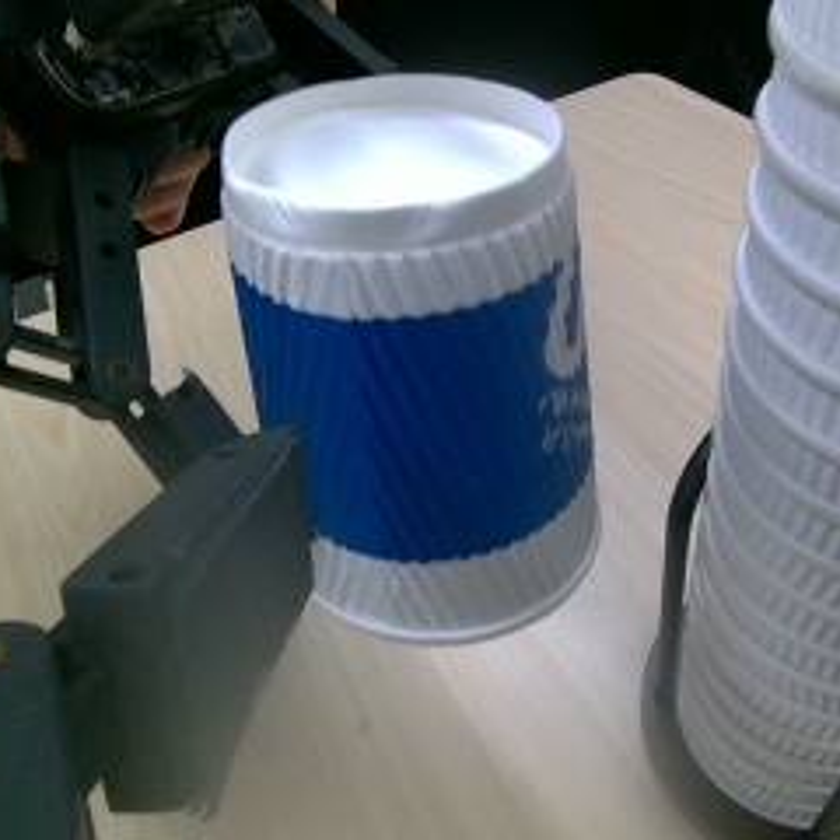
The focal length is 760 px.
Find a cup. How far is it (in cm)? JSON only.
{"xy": [400, 232], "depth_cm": 10.5}
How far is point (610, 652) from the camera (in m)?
0.297
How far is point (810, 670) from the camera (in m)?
0.177
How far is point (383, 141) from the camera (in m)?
0.122
